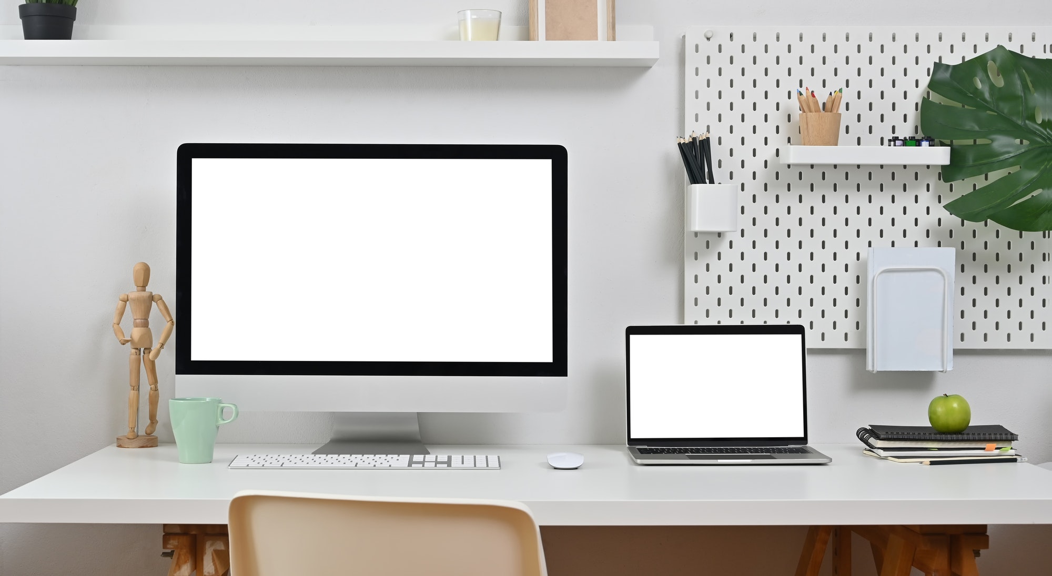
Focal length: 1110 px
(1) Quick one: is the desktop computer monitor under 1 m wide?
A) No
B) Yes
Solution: B
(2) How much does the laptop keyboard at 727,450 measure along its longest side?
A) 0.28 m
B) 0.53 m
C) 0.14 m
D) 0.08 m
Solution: A
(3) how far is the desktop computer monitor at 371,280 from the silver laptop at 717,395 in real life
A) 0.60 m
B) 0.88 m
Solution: A
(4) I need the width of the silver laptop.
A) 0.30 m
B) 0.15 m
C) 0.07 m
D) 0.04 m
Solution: A
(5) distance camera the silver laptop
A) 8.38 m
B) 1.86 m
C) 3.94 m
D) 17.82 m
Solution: B
